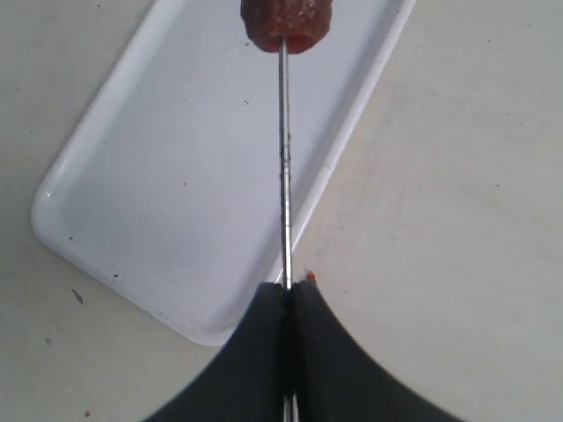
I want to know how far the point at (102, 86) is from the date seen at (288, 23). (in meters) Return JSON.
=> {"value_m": 0.258}
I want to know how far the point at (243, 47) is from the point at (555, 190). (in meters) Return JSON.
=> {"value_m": 0.207}
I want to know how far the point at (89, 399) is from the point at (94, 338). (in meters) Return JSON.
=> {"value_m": 0.033}
